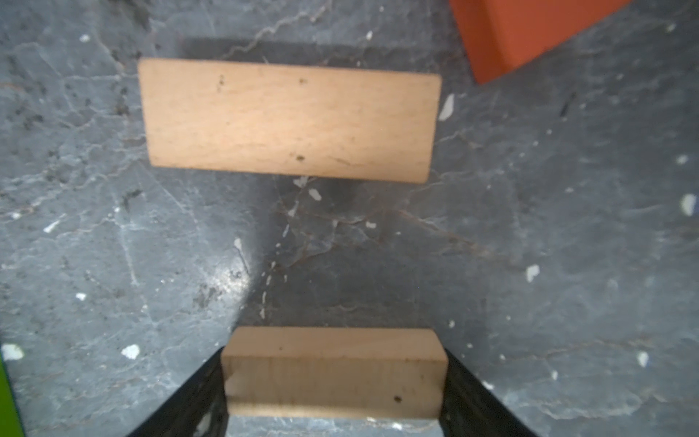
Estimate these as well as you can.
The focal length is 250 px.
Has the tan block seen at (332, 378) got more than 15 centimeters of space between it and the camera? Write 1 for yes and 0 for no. 0
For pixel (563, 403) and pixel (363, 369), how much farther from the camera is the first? approximately 2.2 centimeters
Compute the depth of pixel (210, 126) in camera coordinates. approximately 6.3 centimeters
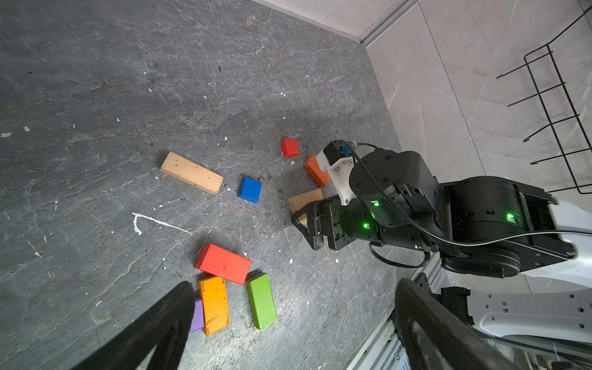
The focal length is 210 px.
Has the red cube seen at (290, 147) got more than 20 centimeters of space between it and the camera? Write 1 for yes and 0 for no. 1
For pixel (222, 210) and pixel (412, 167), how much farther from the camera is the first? approximately 11.8 centimeters
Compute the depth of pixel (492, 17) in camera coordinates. approximately 55.1 centimeters
